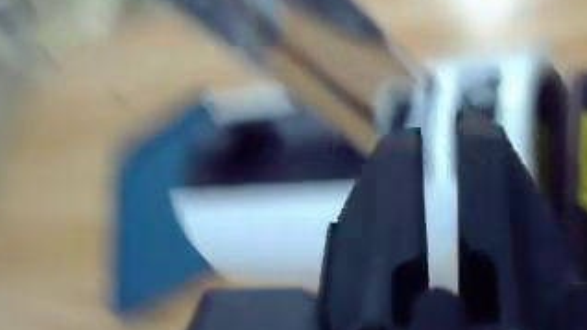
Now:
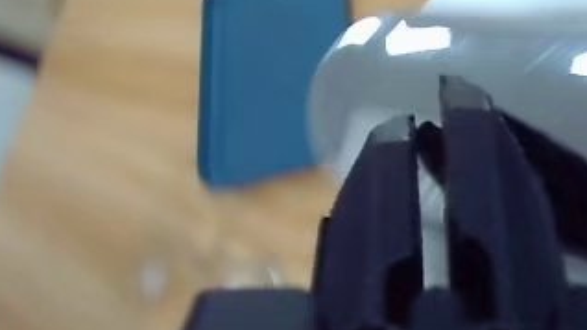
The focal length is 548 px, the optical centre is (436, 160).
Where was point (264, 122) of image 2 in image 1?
[167, 254]
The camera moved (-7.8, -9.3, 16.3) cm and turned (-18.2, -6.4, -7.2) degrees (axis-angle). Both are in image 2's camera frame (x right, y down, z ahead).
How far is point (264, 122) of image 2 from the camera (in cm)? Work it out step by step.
Same point in image 1: (167, 254)
Lens distortion: small
Corrected for the turn = (167, 254) rotated by (18.2, 6.4, 7.2) degrees = (240, 49)
Parallax in y = 49 - 122 = -73 px
Pixels from centre = 49 - 160 = -111 px
Depth = (focal length * move down - pixels from centre * move ahead) / parallax = (548 * (-9.3) - (-111) * 16.3) / (-73) = (-5096.4 - (-1809.3)) / (-73) = -3287.1 / (-73) = 45.0 cm
